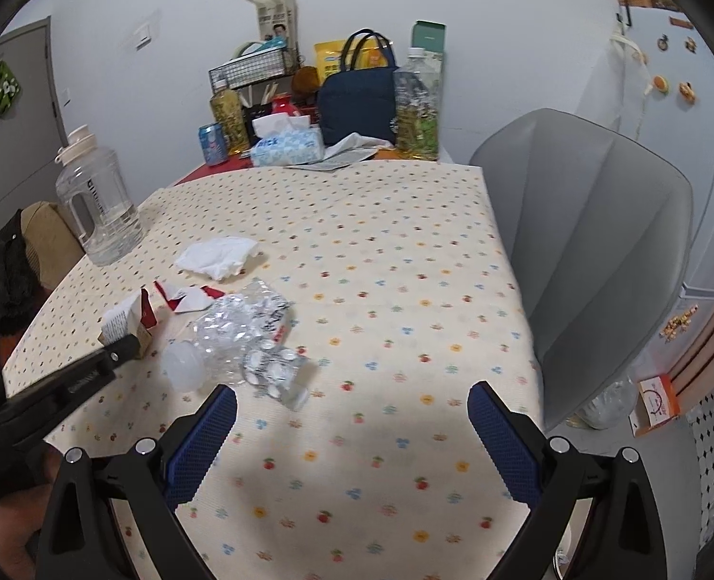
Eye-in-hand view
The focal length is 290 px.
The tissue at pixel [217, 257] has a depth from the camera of 27.3 cm.
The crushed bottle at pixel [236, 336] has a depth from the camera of 18.5 cm.
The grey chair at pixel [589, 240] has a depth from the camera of 38.2 cm.
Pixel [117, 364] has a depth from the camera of 15.3 cm.
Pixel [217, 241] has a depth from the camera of 29.1 cm.
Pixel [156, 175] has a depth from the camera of 102.4 cm.
